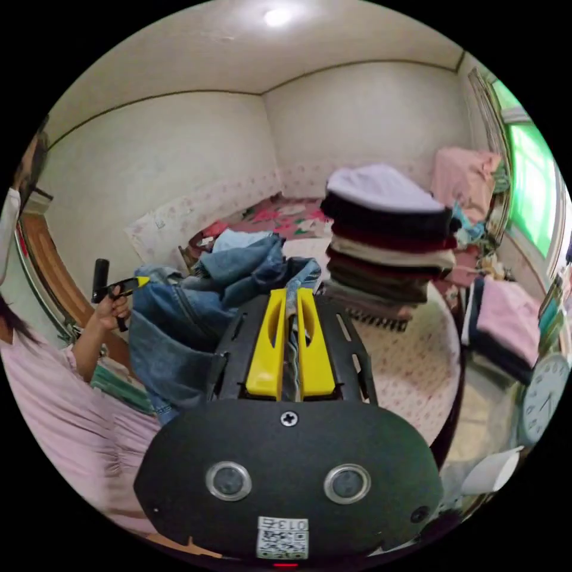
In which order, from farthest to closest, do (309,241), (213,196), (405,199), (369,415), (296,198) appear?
(296,198), (213,196), (309,241), (405,199), (369,415)

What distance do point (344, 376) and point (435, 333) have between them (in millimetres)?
656

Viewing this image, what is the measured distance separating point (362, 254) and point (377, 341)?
29.6 cm

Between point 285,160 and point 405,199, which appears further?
point 285,160

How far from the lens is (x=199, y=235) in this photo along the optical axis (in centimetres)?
193.8

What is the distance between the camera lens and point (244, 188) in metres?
2.201

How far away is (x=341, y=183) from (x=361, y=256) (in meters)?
0.199

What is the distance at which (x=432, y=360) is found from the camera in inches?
15.50

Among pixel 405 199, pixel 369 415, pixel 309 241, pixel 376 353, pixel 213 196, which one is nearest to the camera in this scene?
pixel 369 415

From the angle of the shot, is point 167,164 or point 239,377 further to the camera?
point 167,164

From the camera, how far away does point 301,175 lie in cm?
238.7

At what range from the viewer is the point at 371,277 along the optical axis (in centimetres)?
44.6

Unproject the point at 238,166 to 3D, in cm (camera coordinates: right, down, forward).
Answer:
(-72.2, -181.9, 200.2)

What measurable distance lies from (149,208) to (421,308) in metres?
2.474

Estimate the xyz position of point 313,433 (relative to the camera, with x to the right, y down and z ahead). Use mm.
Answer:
(8, 44, 41)

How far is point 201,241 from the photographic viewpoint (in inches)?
72.80

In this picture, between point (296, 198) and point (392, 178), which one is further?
point (296, 198)

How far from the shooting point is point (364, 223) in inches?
14.46

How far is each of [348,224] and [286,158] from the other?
9.339ft

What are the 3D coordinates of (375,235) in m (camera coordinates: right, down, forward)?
(0.219, -0.140, 0.374)

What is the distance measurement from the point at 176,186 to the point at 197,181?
28.2 cm

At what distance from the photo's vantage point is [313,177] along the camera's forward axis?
7.580 ft

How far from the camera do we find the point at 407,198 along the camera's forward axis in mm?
307
